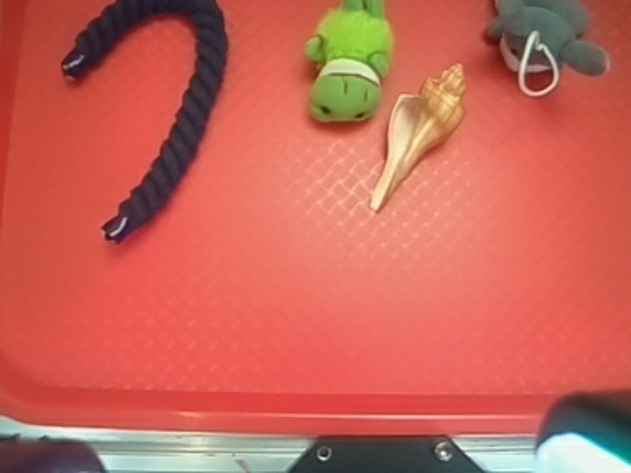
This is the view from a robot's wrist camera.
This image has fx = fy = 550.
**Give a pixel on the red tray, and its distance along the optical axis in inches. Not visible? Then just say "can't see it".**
(x=330, y=322), 12 inches

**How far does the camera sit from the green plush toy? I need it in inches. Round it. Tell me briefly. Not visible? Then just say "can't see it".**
That's 12 inches.

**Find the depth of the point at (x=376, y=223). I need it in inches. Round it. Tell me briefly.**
It's about 12 inches away.

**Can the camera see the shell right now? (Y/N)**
Y

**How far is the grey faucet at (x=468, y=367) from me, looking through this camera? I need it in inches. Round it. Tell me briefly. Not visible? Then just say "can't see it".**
can't see it

